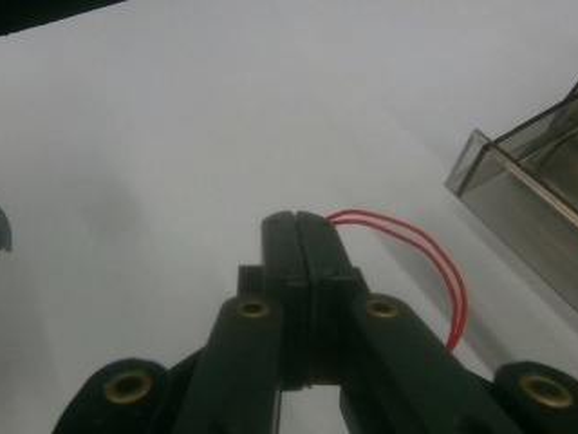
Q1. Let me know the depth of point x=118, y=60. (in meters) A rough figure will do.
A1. About 0.25 m.

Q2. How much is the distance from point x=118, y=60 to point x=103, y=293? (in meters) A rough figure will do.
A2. It comes to 0.16 m.

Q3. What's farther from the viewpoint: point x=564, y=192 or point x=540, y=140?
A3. Point x=564, y=192 is farther.

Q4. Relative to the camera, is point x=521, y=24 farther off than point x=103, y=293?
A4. Yep.

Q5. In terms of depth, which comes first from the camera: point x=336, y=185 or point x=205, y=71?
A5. Closer: point x=336, y=185

